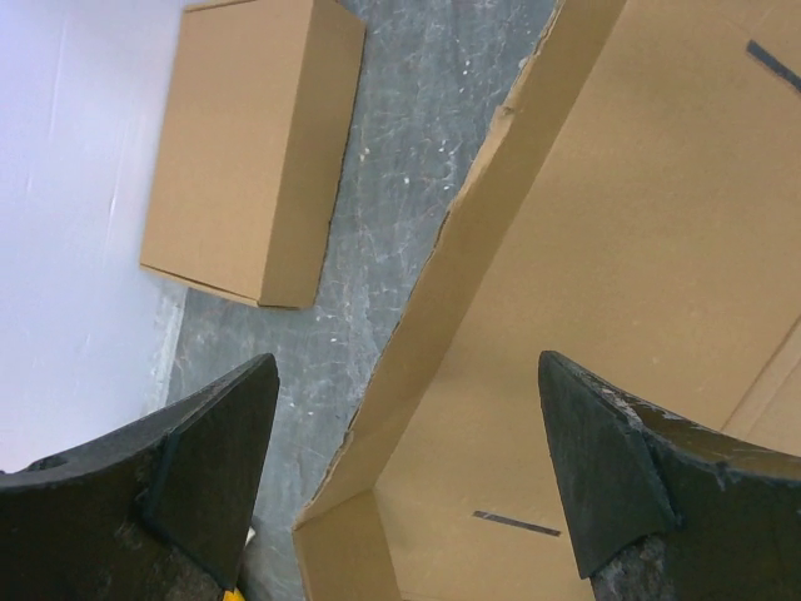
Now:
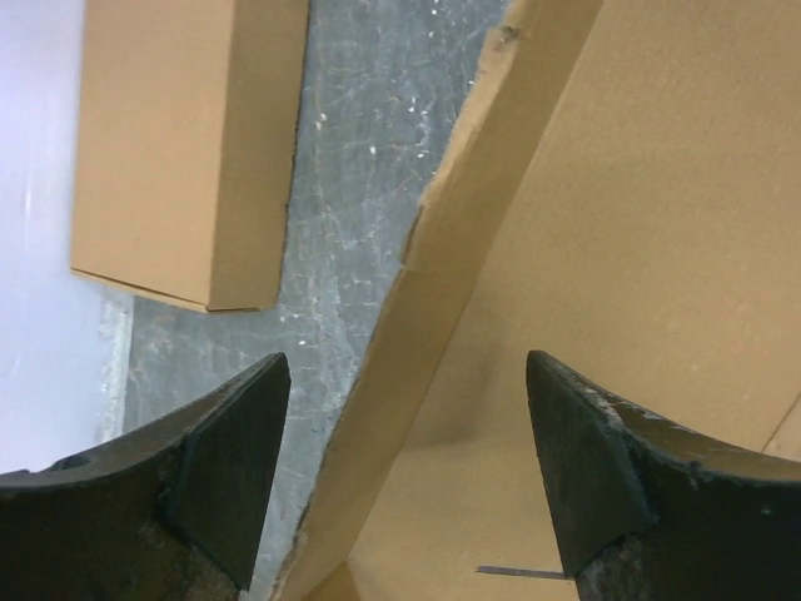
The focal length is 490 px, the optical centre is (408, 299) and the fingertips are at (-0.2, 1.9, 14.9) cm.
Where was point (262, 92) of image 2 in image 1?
[318, 127]
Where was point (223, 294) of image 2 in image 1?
[272, 292]
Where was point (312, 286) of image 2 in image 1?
[346, 291]
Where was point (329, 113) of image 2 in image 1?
[372, 148]
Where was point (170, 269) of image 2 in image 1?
[229, 269]
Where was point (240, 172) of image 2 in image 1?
[295, 191]
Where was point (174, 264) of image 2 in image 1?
[233, 265]
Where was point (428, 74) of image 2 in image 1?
[457, 122]
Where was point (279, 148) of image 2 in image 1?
[328, 174]
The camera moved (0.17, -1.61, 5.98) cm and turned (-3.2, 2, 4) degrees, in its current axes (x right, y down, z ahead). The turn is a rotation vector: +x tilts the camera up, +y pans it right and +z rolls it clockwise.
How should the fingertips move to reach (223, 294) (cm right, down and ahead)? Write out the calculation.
Match in image 1: (272, 292)
Lens distortion: small
Corrected for the turn = (272, 292) rotated by (3.2, -2, -4) degrees = (252, 275)
Parallax in x = 252 - 223 = 29 px
Pixels from centre = 252 - 408 = -156 px
Depth = (focal length · move right - pixels from centre · move ahead) / parallax = (490 · 0.17 - (-156) · 5.98) / 29 = (83.3 - (-932.88)) / 29 = 1016.18 / 29 = 35.0 cm
Right of the camera = (x - centre x) · depth / focal length = (223 - 408) · 35.0 / 490 = -13.2 cm
Down from the camera = (y - centre y) · depth / focal length = (294 - 299) · 35.0 / 490 = -0.4 cm
Offset = (right, down, depth) - fingertips = (-13.2, -0.4, 35.0) - (-0.2, 1.9, 14.9) = (-13.0, -2.3, 20.1) cm
Would closing now pinch that exact spot? no
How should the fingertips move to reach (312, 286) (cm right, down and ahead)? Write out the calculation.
Match in image 1: (346, 291)
Lens distortion: small, but the shift is too small to rely on once the turn is undone
Depth by eye ≈ 36.7 cm
Right of the camera = (x - centre x) · depth / focal length = (312 - 408) · 36.7 / 490 = -7.2 cm
Down from the camera = (y - centre y) · depth / focal length = (286 - 299) · 36.7 / 490 = -1.0 cm
Offset = (right, down, depth) - fingertips = (-7.2, -1.0, 36.7) - (-0.2, 1.9, 14.9) = (-7.0, -2.9, 21.8) cm
Would closing now pinch that exact spot? no
